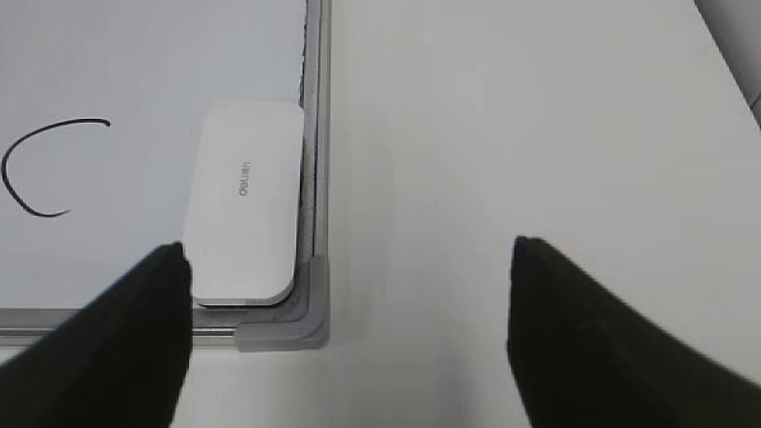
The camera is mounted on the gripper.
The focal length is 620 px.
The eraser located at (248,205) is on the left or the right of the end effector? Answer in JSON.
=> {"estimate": "left"}
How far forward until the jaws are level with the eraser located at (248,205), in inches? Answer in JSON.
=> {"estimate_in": 7.9}
